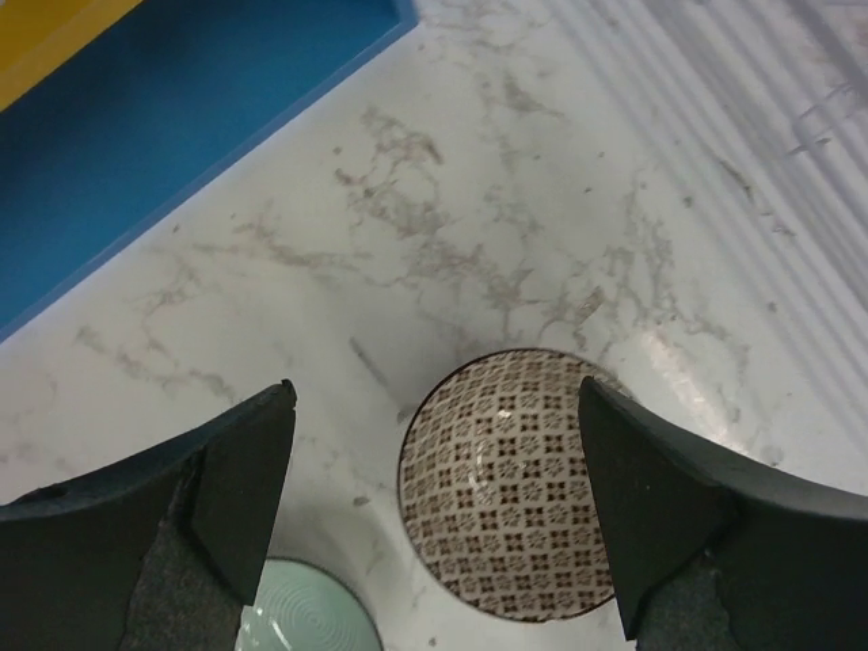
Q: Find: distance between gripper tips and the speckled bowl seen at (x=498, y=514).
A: 148 mm
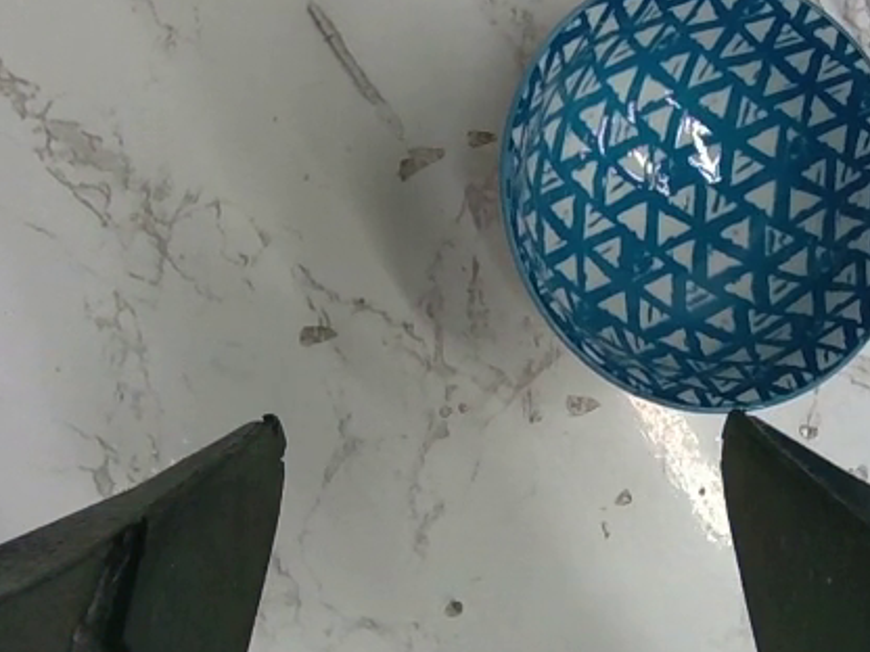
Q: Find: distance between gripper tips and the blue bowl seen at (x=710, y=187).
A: 145 mm
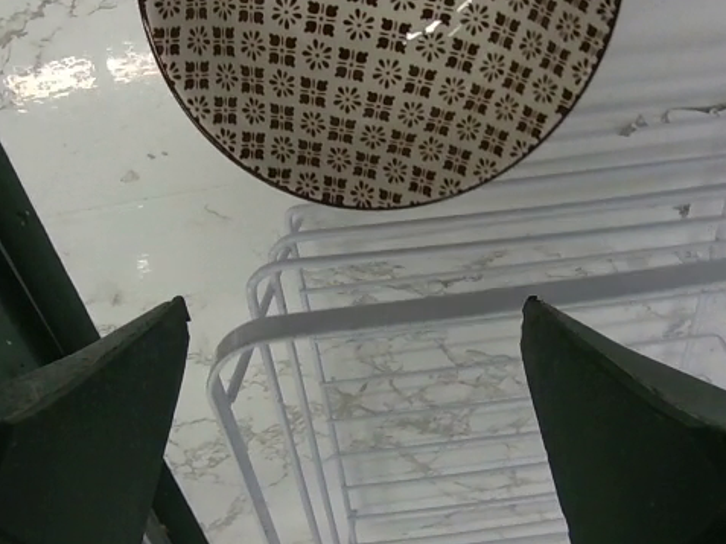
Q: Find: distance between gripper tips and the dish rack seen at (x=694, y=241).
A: 229 mm
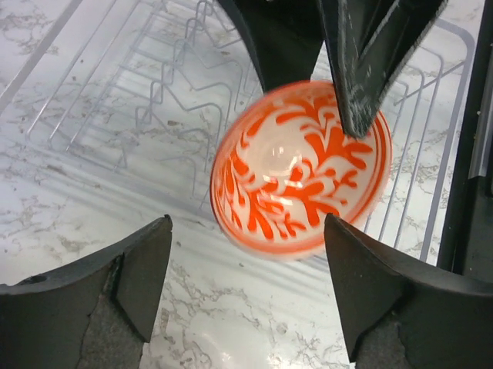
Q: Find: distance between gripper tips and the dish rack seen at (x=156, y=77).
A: 329 mm
